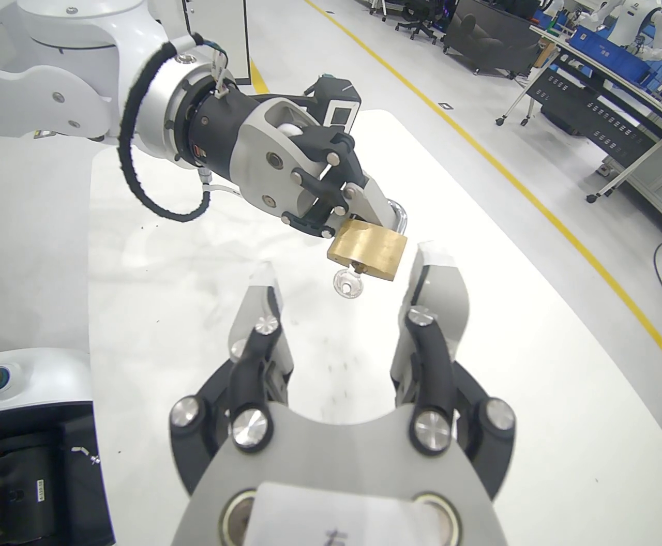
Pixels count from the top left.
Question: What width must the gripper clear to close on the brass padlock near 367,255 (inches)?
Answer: about 2 inches

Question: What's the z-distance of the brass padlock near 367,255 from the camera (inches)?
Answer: about 6 inches

